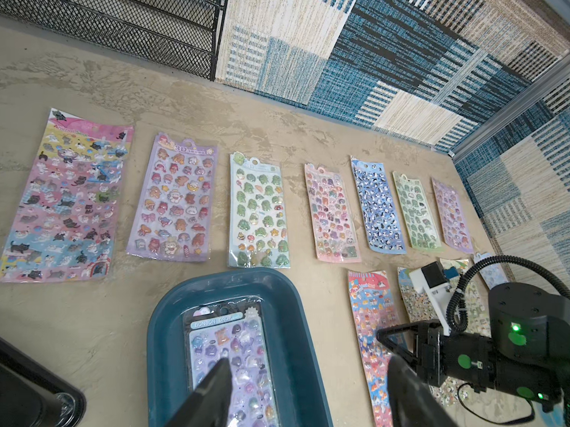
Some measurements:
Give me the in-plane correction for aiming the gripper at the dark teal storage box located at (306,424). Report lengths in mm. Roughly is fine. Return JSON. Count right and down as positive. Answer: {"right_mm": -5, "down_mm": 249}
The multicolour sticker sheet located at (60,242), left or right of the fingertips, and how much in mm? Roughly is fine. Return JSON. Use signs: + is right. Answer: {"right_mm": -286}
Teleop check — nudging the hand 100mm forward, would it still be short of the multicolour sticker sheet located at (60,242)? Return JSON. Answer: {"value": true}
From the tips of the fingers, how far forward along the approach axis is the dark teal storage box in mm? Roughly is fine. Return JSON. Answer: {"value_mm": 106}
